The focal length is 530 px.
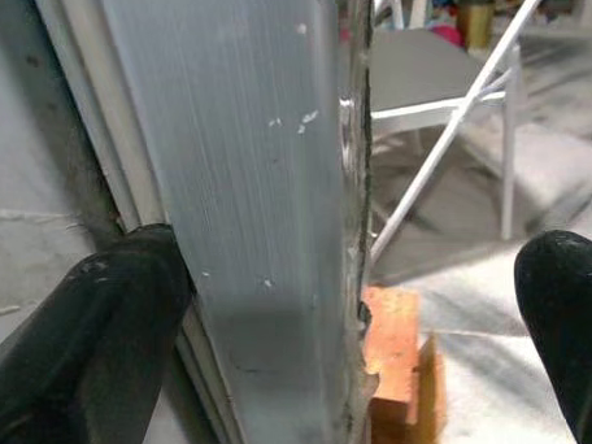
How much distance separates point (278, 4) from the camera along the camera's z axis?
6.6cm

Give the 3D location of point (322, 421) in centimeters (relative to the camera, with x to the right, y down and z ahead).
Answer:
(0.6, 4.7, 12.4)

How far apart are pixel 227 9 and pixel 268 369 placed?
0.074 meters

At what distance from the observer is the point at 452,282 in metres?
1.145

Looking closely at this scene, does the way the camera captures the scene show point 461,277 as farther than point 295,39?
Yes

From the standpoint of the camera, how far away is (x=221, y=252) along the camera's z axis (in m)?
0.089

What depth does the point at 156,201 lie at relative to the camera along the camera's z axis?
9.0 centimetres

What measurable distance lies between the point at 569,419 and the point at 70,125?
0.297 feet

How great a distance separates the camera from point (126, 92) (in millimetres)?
77

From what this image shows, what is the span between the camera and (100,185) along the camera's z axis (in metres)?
0.091

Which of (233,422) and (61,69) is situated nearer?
(61,69)

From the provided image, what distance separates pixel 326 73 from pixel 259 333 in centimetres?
5.4

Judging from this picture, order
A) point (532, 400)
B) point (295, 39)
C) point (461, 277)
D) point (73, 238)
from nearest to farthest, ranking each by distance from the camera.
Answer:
point (295, 39) → point (73, 238) → point (532, 400) → point (461, 277)

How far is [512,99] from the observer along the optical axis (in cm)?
96.4

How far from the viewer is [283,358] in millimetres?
109

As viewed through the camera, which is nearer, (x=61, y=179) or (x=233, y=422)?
(x=61, y=179)

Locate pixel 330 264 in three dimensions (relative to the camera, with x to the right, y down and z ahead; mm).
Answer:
(6, 7, 93)

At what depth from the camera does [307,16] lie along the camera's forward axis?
0.220 feet

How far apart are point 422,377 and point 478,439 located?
0.448ft

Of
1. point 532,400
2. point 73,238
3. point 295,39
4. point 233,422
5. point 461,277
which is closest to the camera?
point 295,39

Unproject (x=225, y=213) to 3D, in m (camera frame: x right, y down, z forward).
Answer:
(-0.011, -0.001, 0.084)
